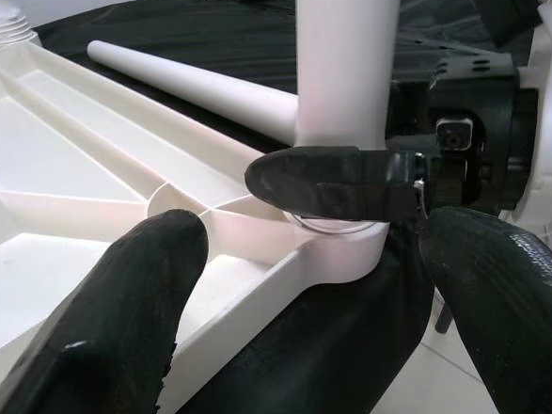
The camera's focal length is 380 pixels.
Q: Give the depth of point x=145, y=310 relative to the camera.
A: approx. 65 mm
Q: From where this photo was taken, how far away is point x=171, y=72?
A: approx. 302 mm
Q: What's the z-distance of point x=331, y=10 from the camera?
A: approx. 108 mm
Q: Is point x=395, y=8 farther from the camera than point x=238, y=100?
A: nope
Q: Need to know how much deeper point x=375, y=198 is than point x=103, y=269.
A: approx. 47 mm
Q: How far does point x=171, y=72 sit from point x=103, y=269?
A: approx. 268 mm
